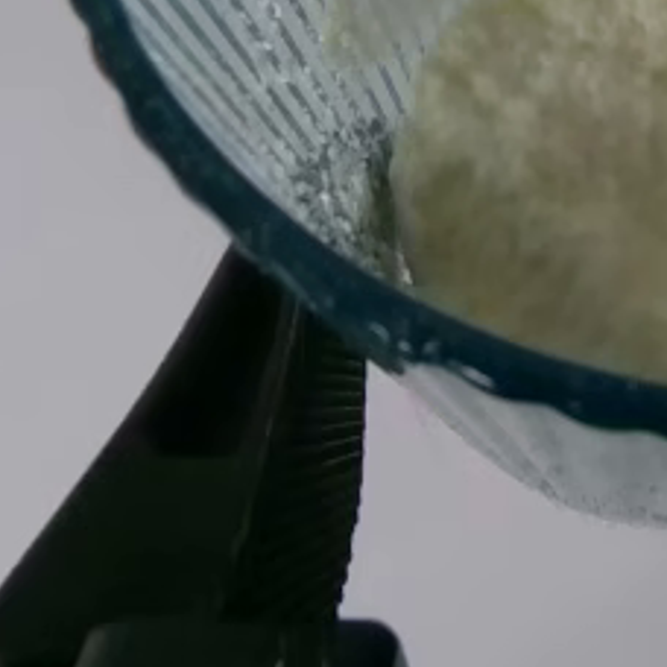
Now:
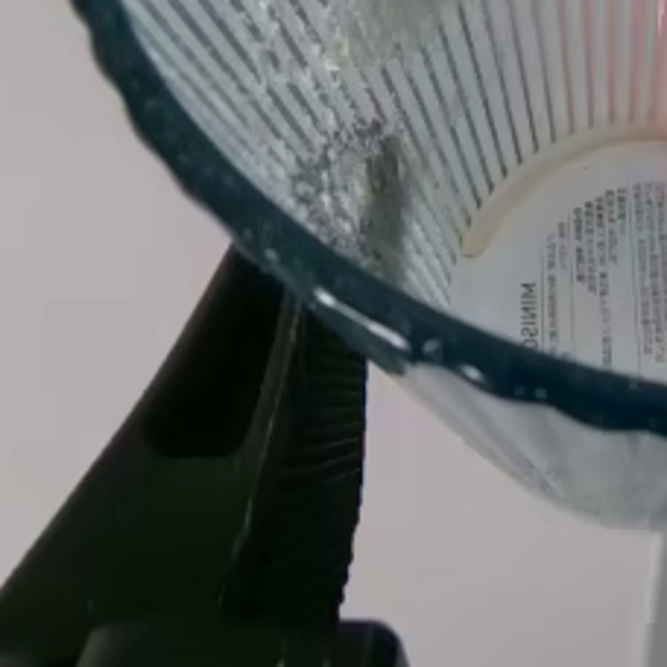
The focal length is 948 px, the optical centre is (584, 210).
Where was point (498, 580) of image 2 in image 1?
[630, 560]
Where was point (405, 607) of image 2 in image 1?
[540, 608]
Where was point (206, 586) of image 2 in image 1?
on the gripper
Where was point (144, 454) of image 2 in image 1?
on the gripper
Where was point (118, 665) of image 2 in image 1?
on the gripper
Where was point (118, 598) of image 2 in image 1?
on the gripper
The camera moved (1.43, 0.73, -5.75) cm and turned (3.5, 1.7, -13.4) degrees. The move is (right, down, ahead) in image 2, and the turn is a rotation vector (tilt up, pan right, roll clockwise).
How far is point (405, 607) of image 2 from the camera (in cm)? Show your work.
Match in image 1: (540, 608)
Lens distortion: small
Corrected for the turn = (540, 608) rotated by (-3.5, -1.7, 13.4) degrees = (410, 654)
Shift in y = 654 - 607 = 47 px
Pixels from centre = 654 - 210 = 444 px
Depth = (focal length * move down - pixels from centre * move ahead) / shift = (948 * 0.73 - 444 * (-5.75)) / 47 = (692.04 - (-2553)) / 47 = 3245.04 / 47 = 69.0 cm
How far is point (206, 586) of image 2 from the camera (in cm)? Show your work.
Match in image 1: it moves with the camera, so can't triangulate
Estimated depth ≈ 7.1 cm
